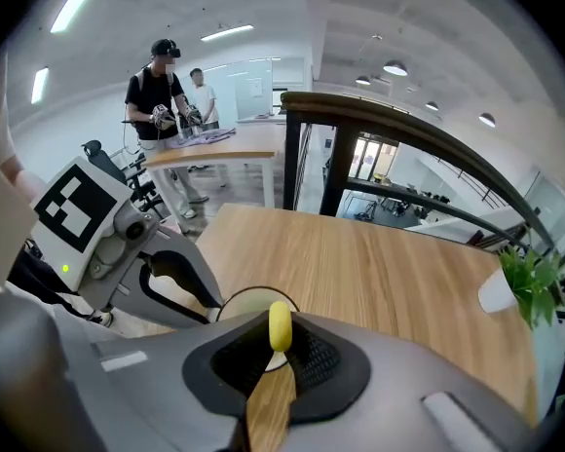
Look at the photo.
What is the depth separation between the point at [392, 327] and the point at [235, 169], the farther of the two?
The point at [235, 169] is farther by 216.8 cm.
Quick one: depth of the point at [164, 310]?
I'd say 9.3 cm.
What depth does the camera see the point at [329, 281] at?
Looks like 23.2 cm.
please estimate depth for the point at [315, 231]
The point at [315, 231] sits about 31.5 cm away.
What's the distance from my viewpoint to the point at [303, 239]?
Roughly 29.9 cm from the viewpoint.
